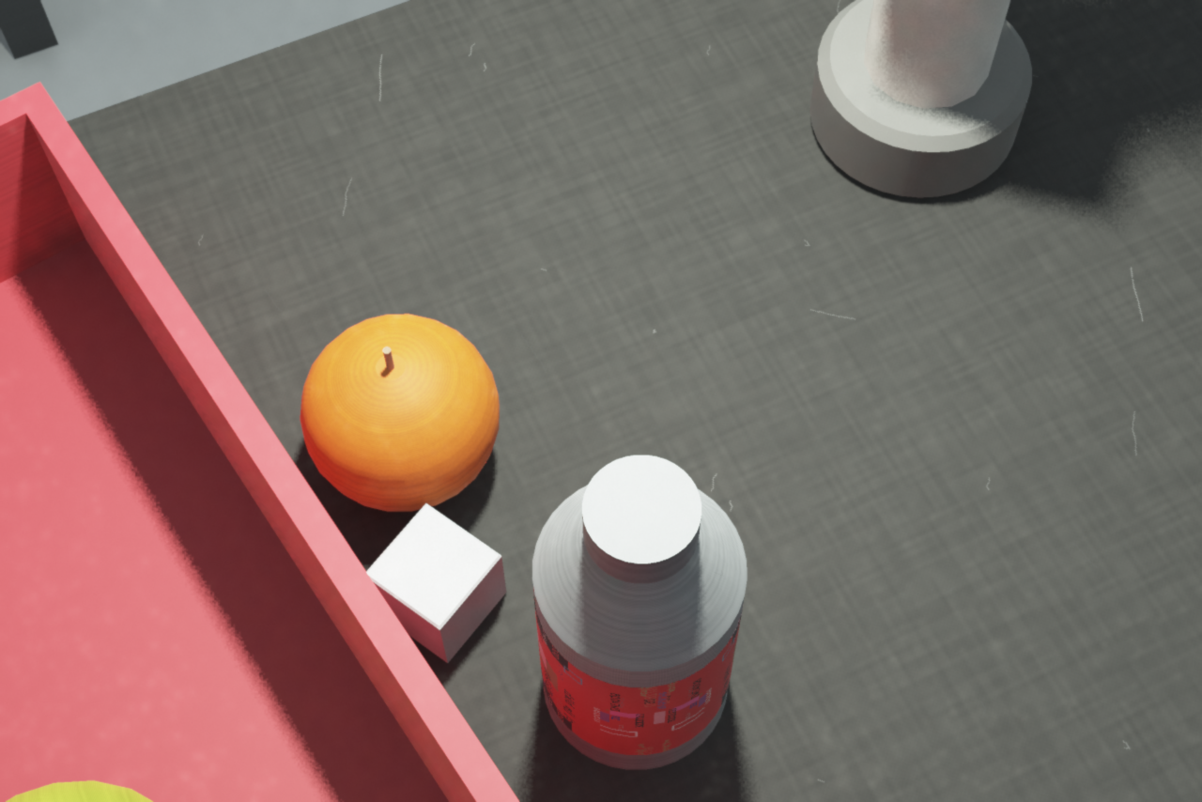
* **measured depth of the bottle @ x=638, y=613:** 17.4 inches
* **measured depth of the block @ x=439, y=581:** 20.7 inches
* **measured depth of the surface at x=334, y=257:** 24.4 inches
* **measured depth of the surface at x=658, y=660:** 17.7 inches
